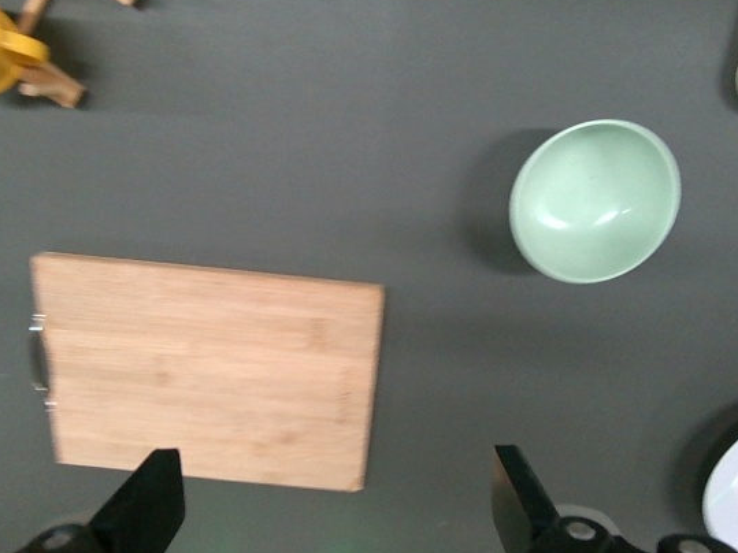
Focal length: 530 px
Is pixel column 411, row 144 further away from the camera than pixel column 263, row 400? no
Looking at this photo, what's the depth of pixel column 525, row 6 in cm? around 43.2 cm
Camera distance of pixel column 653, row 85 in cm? around 44.9 cm
